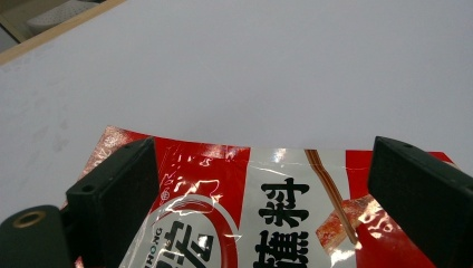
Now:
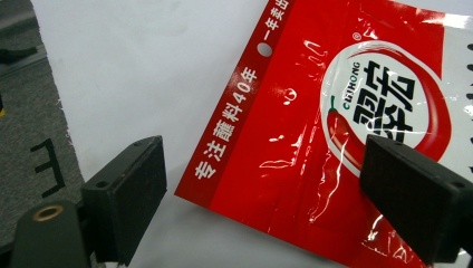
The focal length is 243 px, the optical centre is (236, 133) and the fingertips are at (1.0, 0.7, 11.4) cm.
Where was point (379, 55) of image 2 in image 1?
[185, 211]
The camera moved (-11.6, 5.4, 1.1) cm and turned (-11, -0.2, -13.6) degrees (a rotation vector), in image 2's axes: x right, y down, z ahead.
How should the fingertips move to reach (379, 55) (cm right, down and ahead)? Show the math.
Match in image 1: (185, 211)
Lens distortion: small
Corrected for the turn = (185, 211) rotated by (11, 0.2, 13.6) degrees = (177, 149)
Disparity in x = 177 - 379 = -202 px
Pixels from centre = 177 - 236 = -59 px
Depth = (focal length * move right - pixels from centre * move ahead) / disparity = (243 * (-11.6) - (-59) * 1.1) / (-202) = (-2818.8 - (-64.9)) / (-202) = -2753.9 / (-202) = 13.6 cm
Right of the camera = (x - centre x) * depth / focal length = (379 - 236) * 13.6 / 243 = 8.0 cm
Down from the camera = (y - centre y) * depth / focal length = (55 - 133) * 13.6 / 243 = -4.4 cm
From the fingertips = (right, down, depth) - fingertips = (8.0, -4.4, 13.6) - (1.0, 0.7, 11.4) = (7.0, -5.1, 2.2) cm
Would closing now pinch that exact spot? no
